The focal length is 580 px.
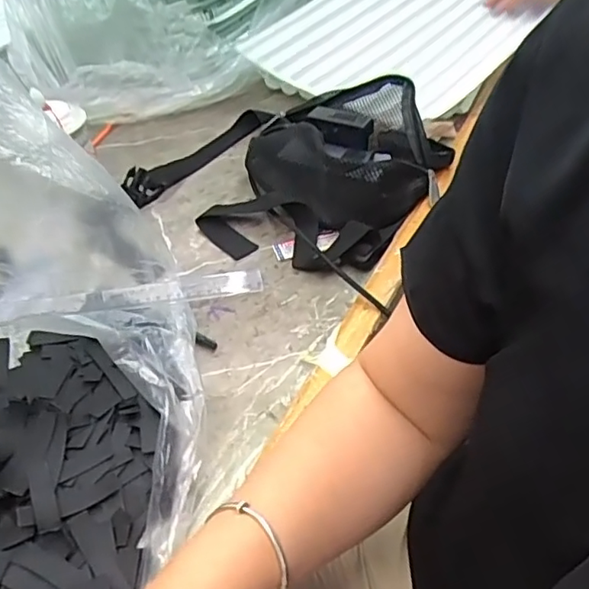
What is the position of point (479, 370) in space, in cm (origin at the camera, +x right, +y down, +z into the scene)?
(10.2, 4.2, 31.9)

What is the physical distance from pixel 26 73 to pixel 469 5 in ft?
2.316

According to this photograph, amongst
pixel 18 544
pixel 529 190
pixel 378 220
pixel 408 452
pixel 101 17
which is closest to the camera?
pixel 529 190

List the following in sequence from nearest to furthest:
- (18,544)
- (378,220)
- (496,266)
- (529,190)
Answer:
(529,190) → (496,266) → (18,544) → (378,220)

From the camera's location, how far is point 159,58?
0.838 metres

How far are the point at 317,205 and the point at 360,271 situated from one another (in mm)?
97

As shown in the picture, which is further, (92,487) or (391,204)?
(391,204)

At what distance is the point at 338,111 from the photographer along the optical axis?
2.303 ft

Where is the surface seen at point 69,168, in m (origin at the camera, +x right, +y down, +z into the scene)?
(-0.206, -0.114, 0.526)

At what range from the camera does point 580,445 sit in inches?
8.76

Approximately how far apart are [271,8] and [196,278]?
610 millimetres

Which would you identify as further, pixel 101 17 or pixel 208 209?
pixel 101 17

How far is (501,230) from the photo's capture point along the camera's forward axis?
238 mm

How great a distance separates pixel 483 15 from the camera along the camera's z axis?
93.9 centimetres

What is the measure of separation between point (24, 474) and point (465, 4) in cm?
95.3

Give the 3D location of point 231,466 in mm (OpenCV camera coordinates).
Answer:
(-49, 133, 446)

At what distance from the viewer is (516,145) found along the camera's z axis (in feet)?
0.772

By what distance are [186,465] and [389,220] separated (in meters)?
0.352

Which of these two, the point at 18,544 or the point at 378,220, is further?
the point at 378,220

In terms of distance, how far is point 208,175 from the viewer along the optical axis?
74.2 centimetres

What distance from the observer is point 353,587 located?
46.5 cm

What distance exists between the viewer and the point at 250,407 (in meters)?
0.483
